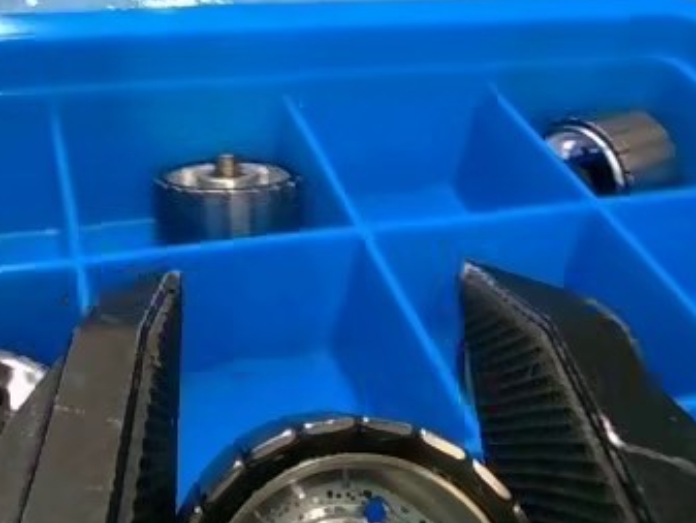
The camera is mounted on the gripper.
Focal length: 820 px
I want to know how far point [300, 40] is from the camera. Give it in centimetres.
About 18 centimetres from the camera.
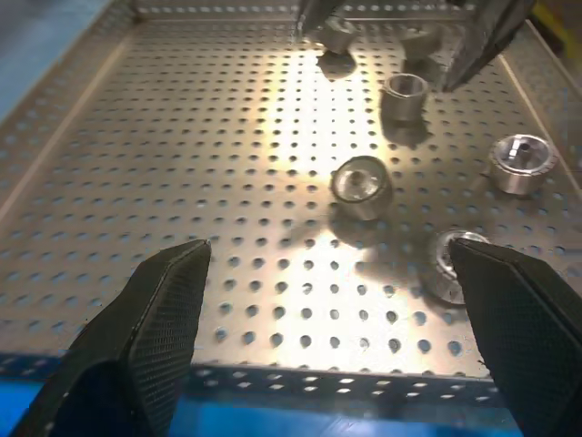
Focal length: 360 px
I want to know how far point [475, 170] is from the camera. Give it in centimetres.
About 25 centimetres from the camera.
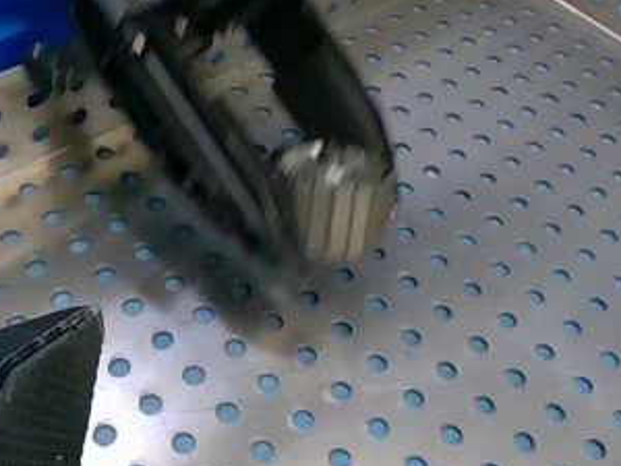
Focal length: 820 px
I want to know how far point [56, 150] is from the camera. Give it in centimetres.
About 27 centimetres from the camera.
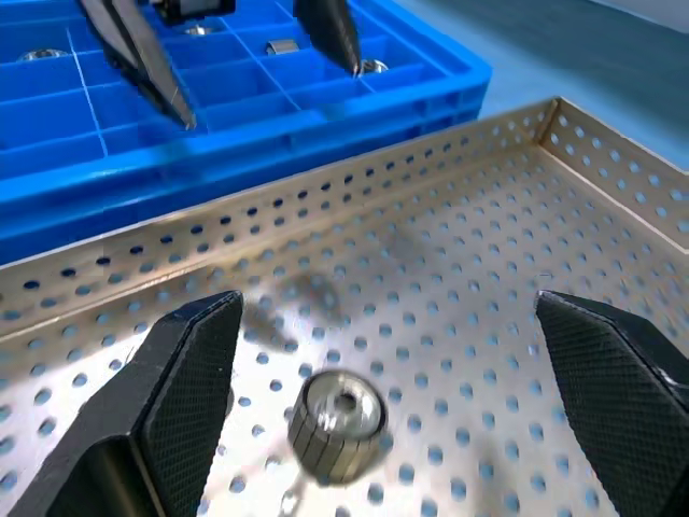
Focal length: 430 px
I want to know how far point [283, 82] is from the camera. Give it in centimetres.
About 33 centimetres from the camera.
